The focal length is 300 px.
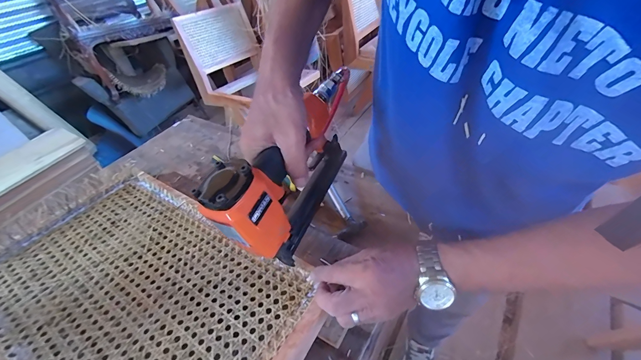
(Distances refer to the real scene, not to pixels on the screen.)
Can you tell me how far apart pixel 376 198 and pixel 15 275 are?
60.1cm

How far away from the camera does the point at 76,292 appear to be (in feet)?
1.29

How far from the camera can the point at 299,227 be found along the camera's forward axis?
389 millimetres

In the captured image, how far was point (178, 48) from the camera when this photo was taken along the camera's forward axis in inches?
88.09

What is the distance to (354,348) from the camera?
422 mm

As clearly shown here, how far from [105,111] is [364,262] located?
216.5 cm

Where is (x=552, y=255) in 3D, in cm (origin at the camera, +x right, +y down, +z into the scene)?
(22.4, 7.3, 28.5)

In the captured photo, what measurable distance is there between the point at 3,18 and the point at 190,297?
90.25 inches

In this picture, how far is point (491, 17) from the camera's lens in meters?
0.18

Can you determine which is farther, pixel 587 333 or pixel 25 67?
pixel 25 67

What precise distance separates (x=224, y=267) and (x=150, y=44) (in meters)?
2.07

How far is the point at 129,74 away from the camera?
2156 millimetres

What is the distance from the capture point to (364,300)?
321 mm

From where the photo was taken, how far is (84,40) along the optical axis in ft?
5.46

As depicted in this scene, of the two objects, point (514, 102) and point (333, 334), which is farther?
point (333, 334)

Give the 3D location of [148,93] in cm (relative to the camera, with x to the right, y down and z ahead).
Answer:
(-111.3, -56.3, 191.8)

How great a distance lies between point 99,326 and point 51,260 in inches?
6.31

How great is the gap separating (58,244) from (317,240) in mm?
403

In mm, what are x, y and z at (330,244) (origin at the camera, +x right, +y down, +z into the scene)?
(16, 102, 468)

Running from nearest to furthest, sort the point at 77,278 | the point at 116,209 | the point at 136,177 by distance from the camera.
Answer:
1. the point at 77,278
2. the point at 116,209
3. the point at 136,177

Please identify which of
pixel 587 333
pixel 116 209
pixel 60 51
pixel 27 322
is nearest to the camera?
pixel 27 322

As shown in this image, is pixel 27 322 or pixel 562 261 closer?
pixel 562 261

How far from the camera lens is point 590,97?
17.8 centimetres
